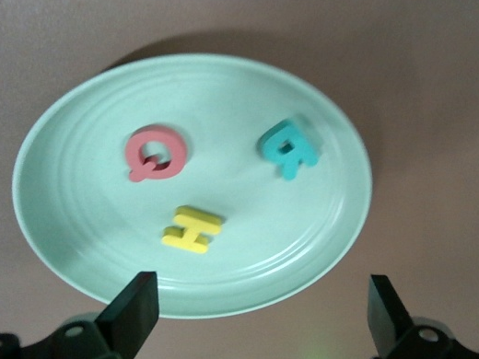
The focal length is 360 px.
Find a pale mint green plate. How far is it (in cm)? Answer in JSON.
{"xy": [73, 245], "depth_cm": 22.2}
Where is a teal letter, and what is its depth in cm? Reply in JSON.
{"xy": [288, 146], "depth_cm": 21.4}
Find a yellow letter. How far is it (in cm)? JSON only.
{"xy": [192, 230], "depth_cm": 23.6}
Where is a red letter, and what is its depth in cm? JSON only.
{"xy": [156, 152], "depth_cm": 20.4}
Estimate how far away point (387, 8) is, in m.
0.18
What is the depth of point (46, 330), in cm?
28.7
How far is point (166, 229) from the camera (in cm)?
23.9
